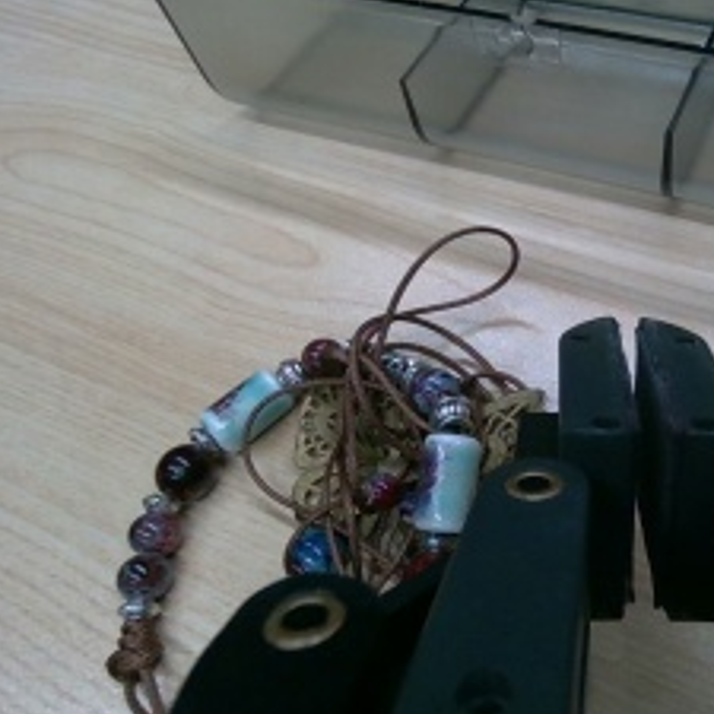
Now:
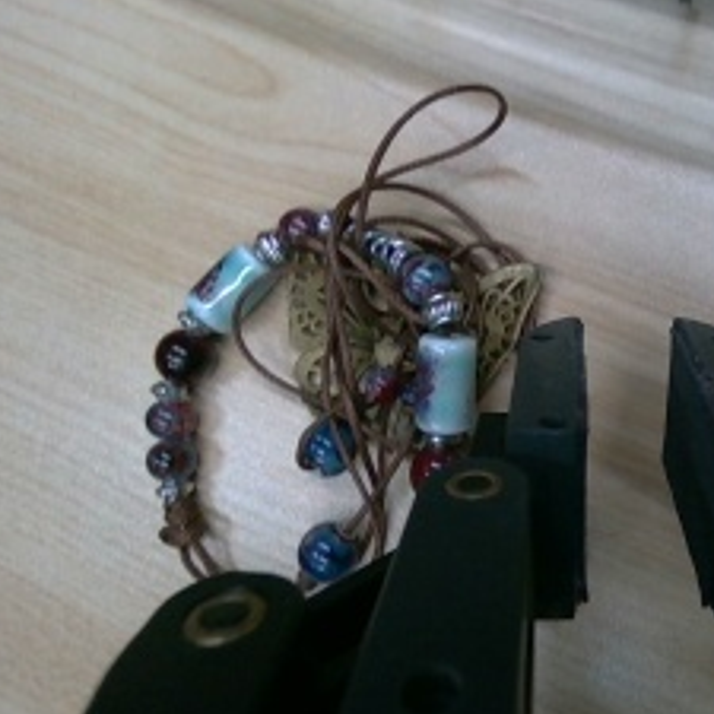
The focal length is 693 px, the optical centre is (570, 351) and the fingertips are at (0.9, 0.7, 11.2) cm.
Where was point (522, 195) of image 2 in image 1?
[528, 340]
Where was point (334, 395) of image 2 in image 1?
[333, 503]
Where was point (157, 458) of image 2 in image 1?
[130, 570]
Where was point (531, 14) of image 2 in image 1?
[540, 210]
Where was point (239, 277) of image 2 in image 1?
[257, 396]
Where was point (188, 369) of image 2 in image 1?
[187, 482]
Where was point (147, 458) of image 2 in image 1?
[119, 572]
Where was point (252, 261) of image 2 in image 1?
[272, 383]
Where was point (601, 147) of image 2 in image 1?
[599, 304]
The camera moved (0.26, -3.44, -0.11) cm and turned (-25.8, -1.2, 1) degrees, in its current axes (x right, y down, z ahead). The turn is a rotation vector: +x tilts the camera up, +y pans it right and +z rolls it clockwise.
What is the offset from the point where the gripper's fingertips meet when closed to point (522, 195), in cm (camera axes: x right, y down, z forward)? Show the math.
Match in image 1: (528, 340)
Lens distortion: small
Without the rotation = (528, 340) rotated by (25.8, 1.2, -1) degrees = (535, 3)
Shift in y = 3 − 195 = -192 px
Pixels from centre = 3 − 351 = -348 px
Depth = (focal length × move down − pixels from centre × move ahead) / shift = (693 × (-3.44) − (-348) × (-0.11)) / (-192) = (-2383.92 − 38.28) / (-192) = -2422.2 / (-192) = 12.6 cm
Right of the camera = (x − centre x) × depth / focal length = (522 − 570) × 12.6 / 693 = -0.9 cm
Down from the camera = (y − centre y) × depth / focal length = (195 − 351) × 12.6 / 693 = -2.8 cm
From the fingertips = (right, down, depth) − fingertips = (-0.9, -2.8, 12.6) − (0.9, 0.7, 11.2) = (-1.8, -3.5, 1.4) cm
Is that point where the fingertips would close? no
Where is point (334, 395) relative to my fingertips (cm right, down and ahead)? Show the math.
Match in image 1: (333, 503)
Lens distortion: small
Without the rotation = (333, 503) rotated by (25.8, 1.2, -1) degrees = (349, 190)
Shift in y = 190 − 395 = -205 px
Pixels from centre = 190 − 351 = -161 px
Depth = (focal length × move down − pixels from centre × move ahead) / shift = (693 × (-3.44) − (-161) × (-0.11)) / (-205) = (-2383.92 − 17.71) / (-205) = -2401.63 / (-205) = 11.7 cm
Right of the camera = (x − centre x) × depth / focal length = (334 − 570) × 11.7 / 693 = -4.0 cm
Down from the camera = (y − centre y) × depth / focal length = (395 − 351) × 11.7 / 693 = 0.7 cm
From the fingertips = (right, down, depth) − fingertips = (-4.0, 0.7, 11.7) − (0.9, 0.7, 11.2) = (-4.9, 0.0, 0.5) cm
Is that point where the fingertips would close? maybe
